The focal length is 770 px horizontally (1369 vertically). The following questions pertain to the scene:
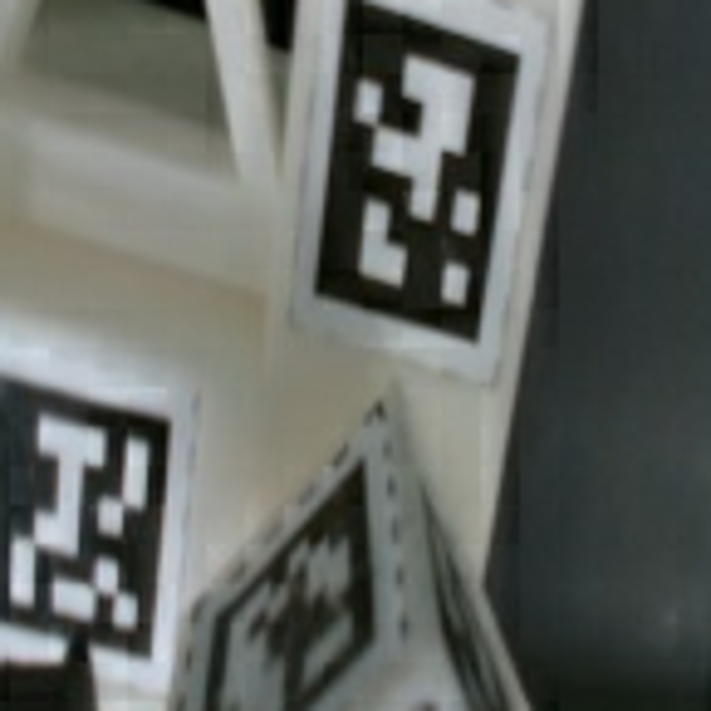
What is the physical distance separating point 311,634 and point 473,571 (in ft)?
0.097

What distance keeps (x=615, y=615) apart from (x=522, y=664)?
1.10 inches

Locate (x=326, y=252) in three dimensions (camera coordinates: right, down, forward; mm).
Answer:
(-4, -7, 93)

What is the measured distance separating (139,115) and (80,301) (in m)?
0.016

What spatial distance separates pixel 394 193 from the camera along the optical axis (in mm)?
91

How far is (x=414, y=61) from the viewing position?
88mm

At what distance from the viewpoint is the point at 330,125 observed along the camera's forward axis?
8.9 cm

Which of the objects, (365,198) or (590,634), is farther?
(590,634)

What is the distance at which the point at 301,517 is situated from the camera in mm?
90

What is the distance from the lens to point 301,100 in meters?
0.089

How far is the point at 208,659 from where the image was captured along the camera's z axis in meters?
0.086

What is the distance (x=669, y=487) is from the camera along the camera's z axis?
0.216m

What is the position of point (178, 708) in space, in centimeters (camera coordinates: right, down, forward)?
(-1.9, 2.1, 8.5)

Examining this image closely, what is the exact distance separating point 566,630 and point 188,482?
15.5 cm

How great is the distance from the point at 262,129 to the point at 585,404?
0.136 metres

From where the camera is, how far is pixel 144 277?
0.099m

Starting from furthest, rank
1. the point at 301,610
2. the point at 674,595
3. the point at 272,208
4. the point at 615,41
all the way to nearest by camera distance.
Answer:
the point at 674,595, the point at 615,41, the point at 272,208, the point at 301,610

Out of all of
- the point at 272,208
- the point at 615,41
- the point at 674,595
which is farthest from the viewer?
the point at 674,595

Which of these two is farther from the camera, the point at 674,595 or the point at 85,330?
the point at 674,595

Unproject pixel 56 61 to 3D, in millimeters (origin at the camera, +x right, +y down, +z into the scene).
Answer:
(-41, -23, 107)

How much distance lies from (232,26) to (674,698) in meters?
0.195

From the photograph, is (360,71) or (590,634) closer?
(360,71)

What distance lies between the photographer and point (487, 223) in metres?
0.092
